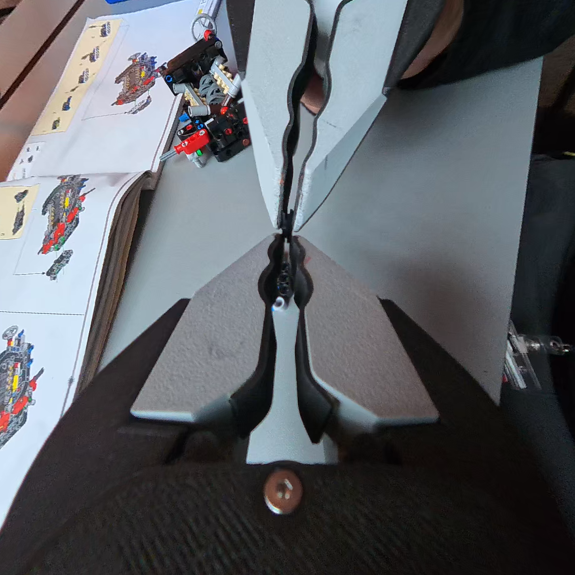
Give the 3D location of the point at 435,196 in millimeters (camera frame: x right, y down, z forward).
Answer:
(96, -60, 203)

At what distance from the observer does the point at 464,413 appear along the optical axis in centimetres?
6.7

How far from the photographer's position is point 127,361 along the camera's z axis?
0.252 ft

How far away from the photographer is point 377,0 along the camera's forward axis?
0.120 meters

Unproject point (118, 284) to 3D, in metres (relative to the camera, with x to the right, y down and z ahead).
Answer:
(-0.130, -0.004, 0.244)

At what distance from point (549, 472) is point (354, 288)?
24.6 cm

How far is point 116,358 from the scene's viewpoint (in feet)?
0.254

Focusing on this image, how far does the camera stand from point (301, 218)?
0.137 m

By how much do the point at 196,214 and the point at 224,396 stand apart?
20.8cm

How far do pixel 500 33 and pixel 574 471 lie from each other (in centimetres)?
29.6

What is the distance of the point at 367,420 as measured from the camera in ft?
0.217

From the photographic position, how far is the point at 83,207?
253 mm

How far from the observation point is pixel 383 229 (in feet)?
0.674

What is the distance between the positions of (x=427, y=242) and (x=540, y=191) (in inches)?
7.44

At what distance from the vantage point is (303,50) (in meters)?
0.126

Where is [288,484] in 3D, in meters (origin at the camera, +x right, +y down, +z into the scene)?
(0.000, 0.032, 0.054)
